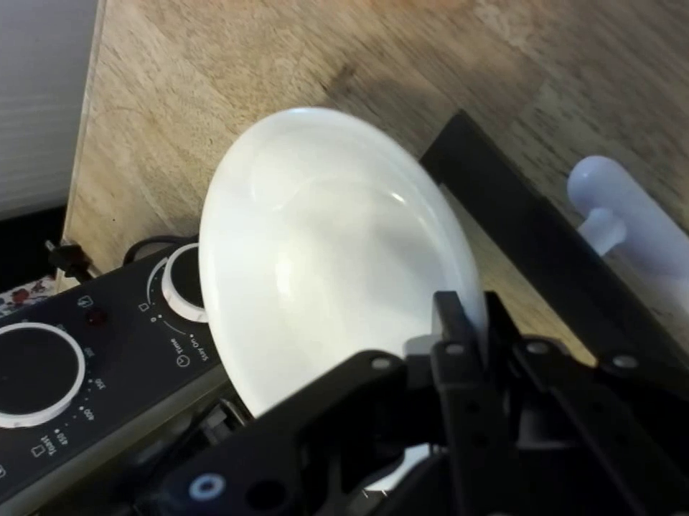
Q: depth of pixel 382,180
(in centimetres)
A: 17.2 cm
Q: I'd like the distance from the camera to pixel 275,162. (in centimetres)
A: 19.1 cm
Q: i need the depth for pixel 575,406
(in centimetres)
A: 9.5 cm
Q: Pixel 560,74 is how far from the camera, in centimetres?
A: 20.2 cm
Q: is pixel 274,51 more distant from the lens than pixel 633,120
A: yes
Q: Pixel 168,231: more than 80 cm from the lens or not?
A: no
